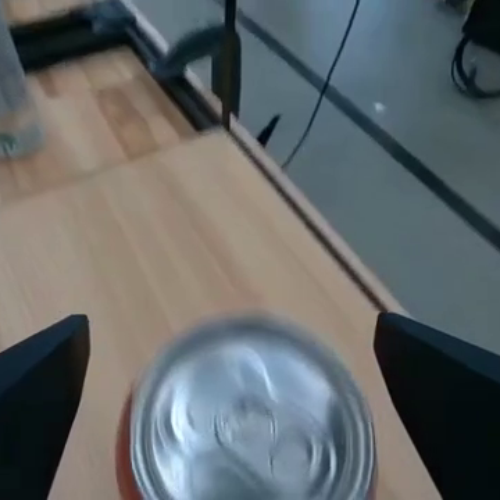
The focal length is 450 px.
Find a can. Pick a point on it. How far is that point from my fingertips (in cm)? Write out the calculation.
Where the fingertips would meet: pixel (239, 329), depth ≈ 10.9 cm
Can: pixel (249, 422), depth ≈ 10.4 cm
Forward = object depth − fingertip depth = 10.4 − 10.9 = -0.5 cm
Right of the fingertips ≈ 0.2 cm
Down from the fingertips ≈ 2.1 cm
Total distance = √(forward² + right² + down²) = √((-0.5)² + 0.2² + 2.1²) = 2.2 cm
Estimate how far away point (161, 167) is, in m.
0.327
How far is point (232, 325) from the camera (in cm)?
11.9
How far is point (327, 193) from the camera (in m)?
1.536
